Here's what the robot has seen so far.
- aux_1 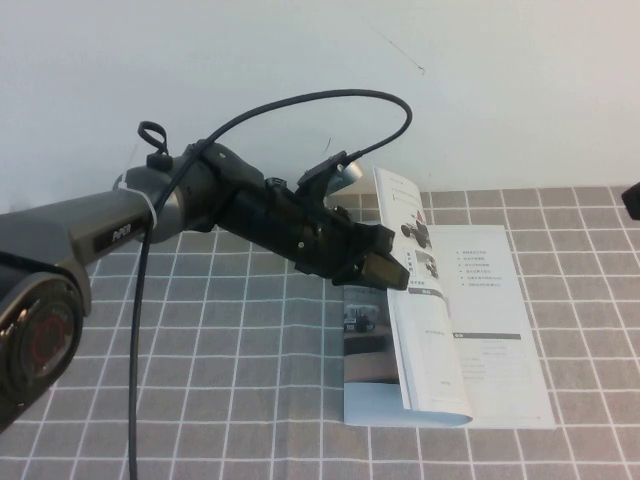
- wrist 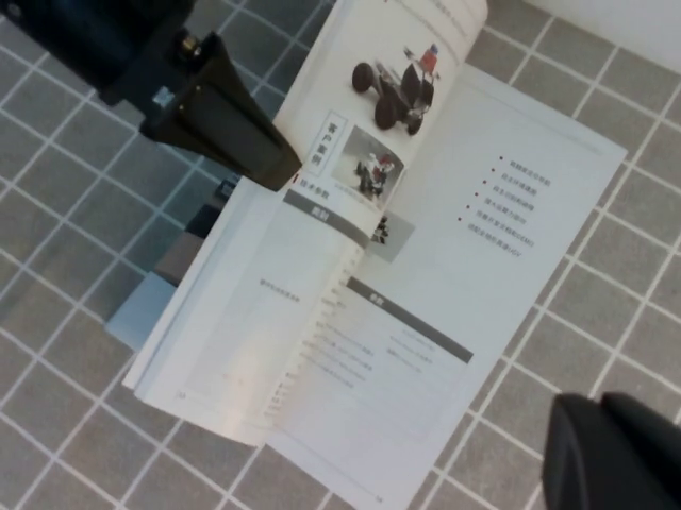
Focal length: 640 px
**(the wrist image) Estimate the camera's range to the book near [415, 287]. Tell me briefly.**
The book near [415, 287] is at a depth of 40.4 centimetres.

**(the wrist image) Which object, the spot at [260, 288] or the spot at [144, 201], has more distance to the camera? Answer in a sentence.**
From the camera's viewpoint, the farther of the spot at [260, 288] and the spot at [144, 201] is the spot at [144, 201].

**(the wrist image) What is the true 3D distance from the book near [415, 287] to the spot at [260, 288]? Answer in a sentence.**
As the crow flies, the book near [415, 287] to the spot at [260, 288] is 10.7 centimetres.

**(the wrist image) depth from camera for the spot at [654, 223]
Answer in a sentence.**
From where the picture was taken, the spot at [654, 223] is about 42.3 centimetres away.

